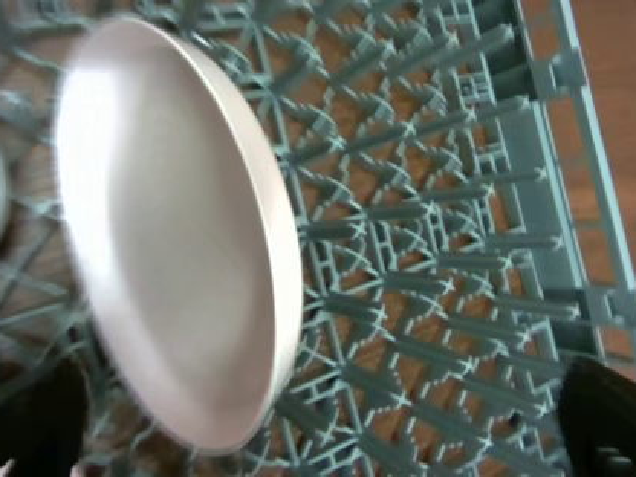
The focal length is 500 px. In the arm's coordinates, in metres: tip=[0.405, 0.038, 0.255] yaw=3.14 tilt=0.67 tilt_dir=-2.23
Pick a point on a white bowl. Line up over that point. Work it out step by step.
White bowl: pixel (178, 207)
Spot straight below the gripper: (180, 299)
Error right in the picture ≈ -0.004 m
Error up in the picture ≈ 0.042 m
Picture right, in the arm's axes = (cos(yaw), sin(yaw)) = (cos(3.14), sin(3.14)) = (-1.000, 0.002)
Picture up, in the arm's axes = (-sin(yaw), cos(yaw)) = (-0.002, -1.000)
Move = error right × picture right + error up × picture up = -0.004 × (-1.000, 0.002) + 0.042 × (-0.002, -1.000) = (0.004, -0.042) m
New position = tip + move = (0.405, 0.038) + (0.004, -0.042) = (0.409, -0.004) m
Length of the move = √(0.004² + (-0.042)²) = 0.042 m
Lined up before moving (within 0.02 m)? 0.042 ≥ 0.02, so no
